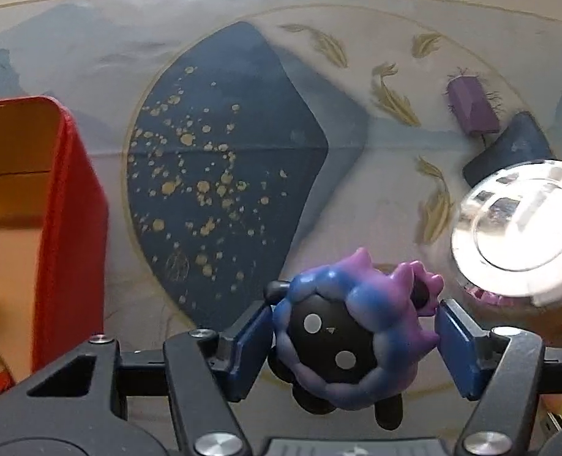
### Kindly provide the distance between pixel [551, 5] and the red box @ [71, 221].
Best guess: 0.420 metres.

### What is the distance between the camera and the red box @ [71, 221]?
Maybe 0.153 metres.

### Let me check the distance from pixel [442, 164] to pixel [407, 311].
About 0.130 metres, straight-line.

